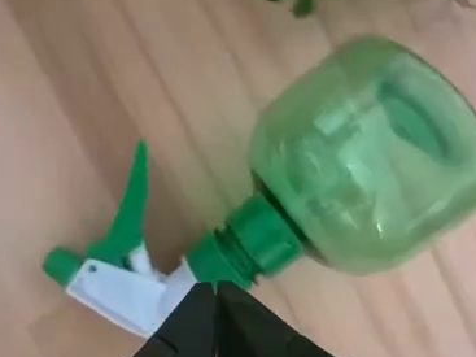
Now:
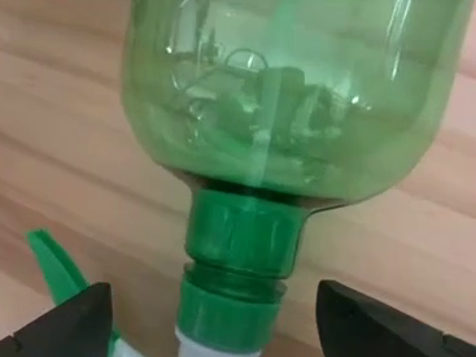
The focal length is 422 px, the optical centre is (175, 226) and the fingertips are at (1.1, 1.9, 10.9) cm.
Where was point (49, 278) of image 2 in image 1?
[130, 188]
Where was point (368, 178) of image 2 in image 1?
[348, 262]
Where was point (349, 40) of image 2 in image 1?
[402, 199]
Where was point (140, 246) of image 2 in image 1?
[183, 189]
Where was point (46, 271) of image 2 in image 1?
[131, 182]
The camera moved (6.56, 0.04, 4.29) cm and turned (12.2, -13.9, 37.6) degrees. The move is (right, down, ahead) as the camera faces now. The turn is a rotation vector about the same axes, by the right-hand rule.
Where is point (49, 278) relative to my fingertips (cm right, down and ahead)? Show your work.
Same point in image 1: (130, 188)
Lens distortion: small
With the camera's turn undone = (130, 188) rotated by (-12.2, 13.9, -37.6) degrees = (241, 275)
Shift in x = 241 - 49 = 192 px
Pixels from centre = 241 - 175 = 66 px
Depth = (focal length * move right - pixels from centre * move ahead) / shift = (422 * 6.56 - 66 * 4.29) / 192 = (2768.32 - 283.14) / 192 = 2485.18 / 192 = 12.9 cm
Right of the camera = (x - centre x) * depth / focal length = (49 - 175) * 12.9 / 422 = -3.9 cm
Down from the camera = (y - centre y) * depth / focal length = (278 - 226) * 12.9 / 422 = 1.6 cm
From the fingertips = (right, down, depth) - fingertips = (-3.9, 1.6, 12.9) - (1.1, 1.9, 10.9) = (-5.0, -0.3, 2.0) cm
Is that point where the fingertips would close? no
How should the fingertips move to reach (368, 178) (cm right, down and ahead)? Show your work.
Same point in image 1: (348, 262)
Lens distortion: small
With the camera's turn undone = (348, 262) rotated by (-12.2, 13.9, -37.6) degrees = (493, 191)
Shift in x = 493 - 368 = 125 px
Pixels from centre = 493 - 175 = 318 px
Depth = (focal length * move right - pixels from centre * move ahead) / shift = (422 * 6.56 - 318 * 4.29) / 125 = (2768.32 - 1364.22) / 125 = 1404.1 / 125 = 11.2 cm
Right of the camera = (x - centre x) * depth / focal length = (368 - 175) * 11.2 / 422 = 5.1 cm
Down from the camera = (y - centre y) * depth / focal length = (178 - 226) * 11.2 / 422 = -1.3 cm
From the fingertips = (right, down, depth) - fingertips = (5.1, -1.3, 11.2) - (1.1, 1.9, 10.9) = (4.0, -3.2, 0.3) cm
Is that point where the fingertips would close? no
